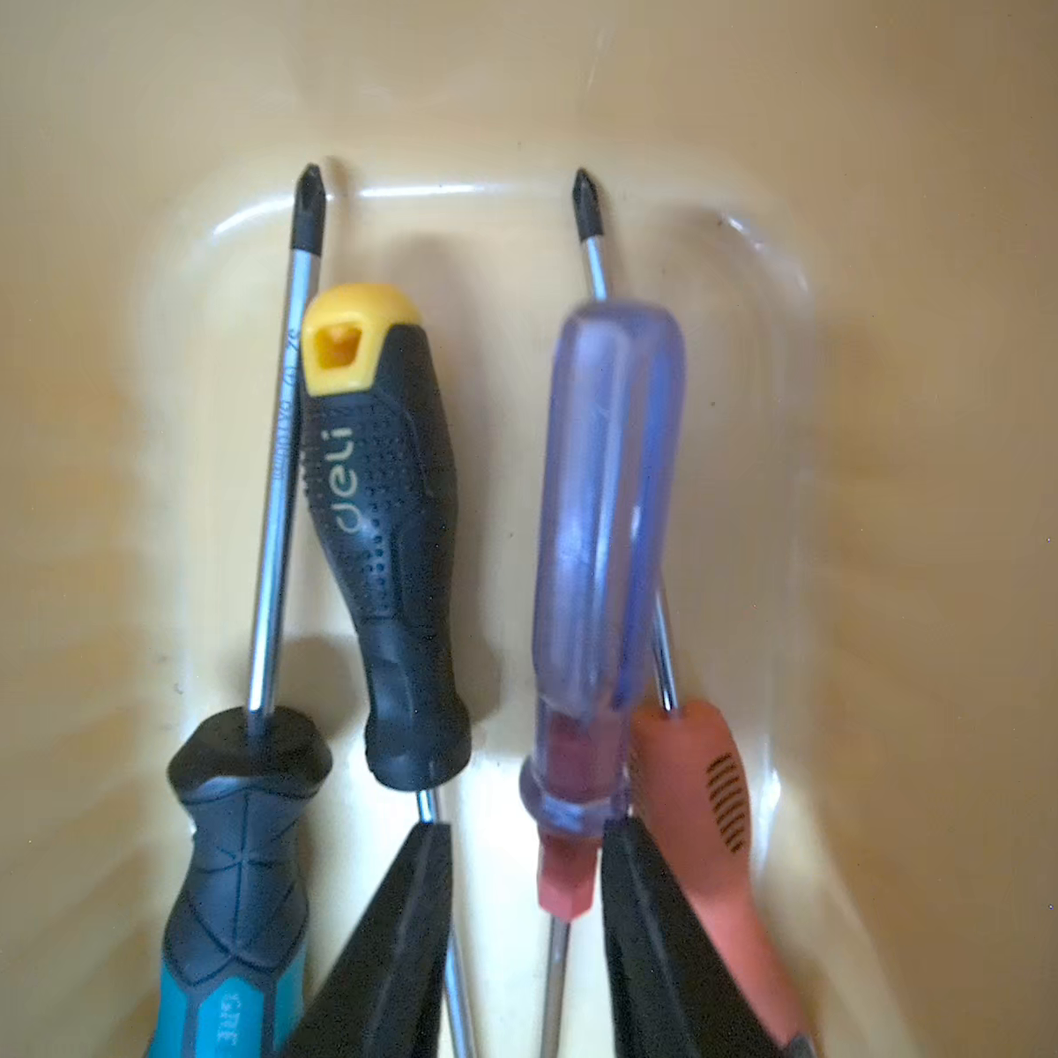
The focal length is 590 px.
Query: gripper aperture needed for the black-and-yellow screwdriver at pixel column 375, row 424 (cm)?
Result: About 2.1 centimeters
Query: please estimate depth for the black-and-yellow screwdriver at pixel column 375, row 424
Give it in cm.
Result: About 9.7 centimeters
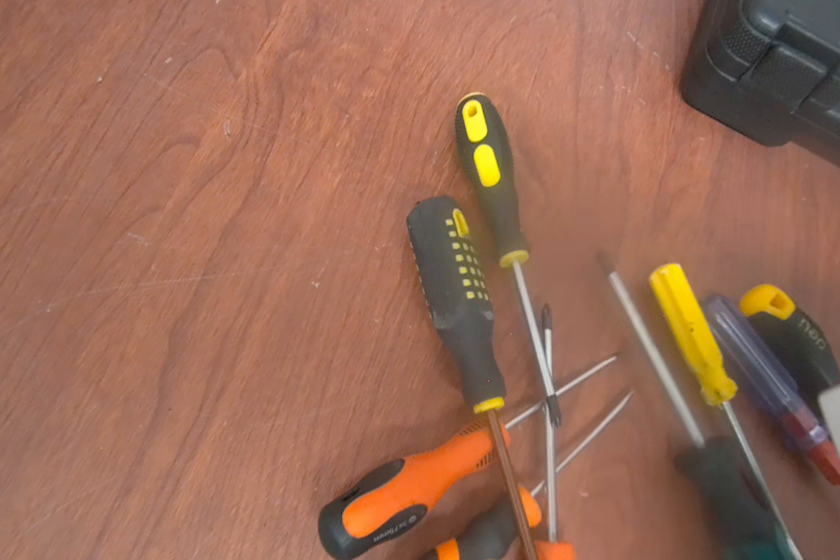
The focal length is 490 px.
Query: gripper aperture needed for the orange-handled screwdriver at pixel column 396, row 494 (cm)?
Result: About 2.4 centimeters
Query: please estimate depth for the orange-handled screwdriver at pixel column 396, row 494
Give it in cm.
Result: About 19.0 centimeters
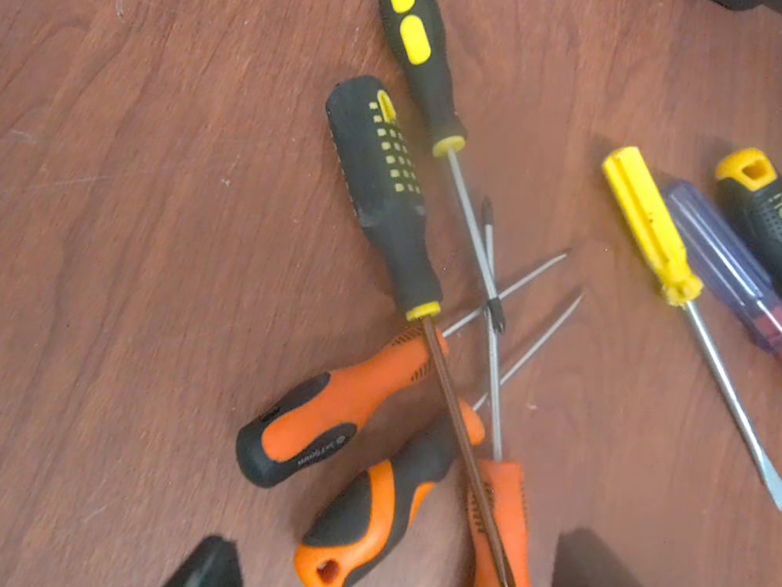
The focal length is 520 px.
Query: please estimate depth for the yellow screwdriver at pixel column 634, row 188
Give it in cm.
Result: About 22.7 centimeters
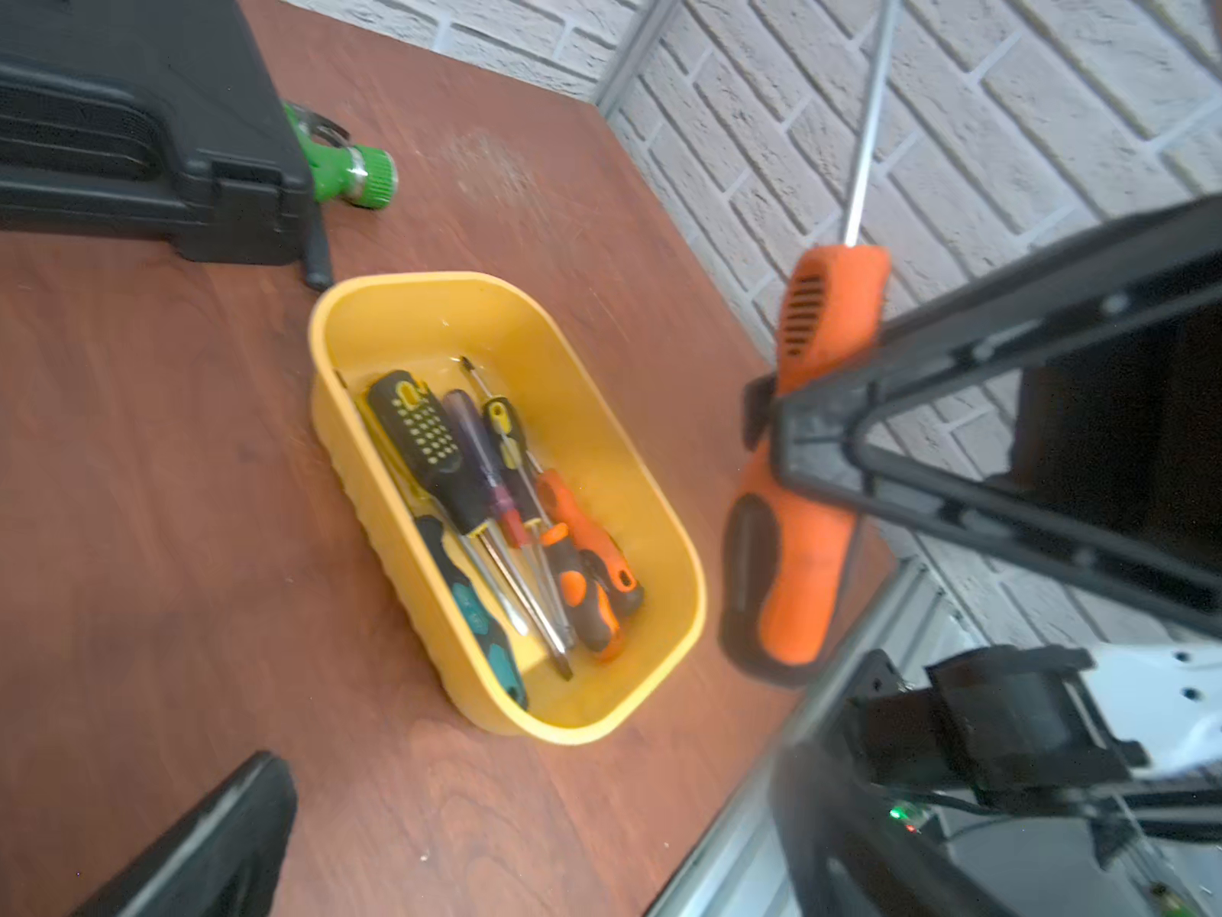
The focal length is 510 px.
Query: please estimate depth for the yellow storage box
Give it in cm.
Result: About 30.3 centimeters
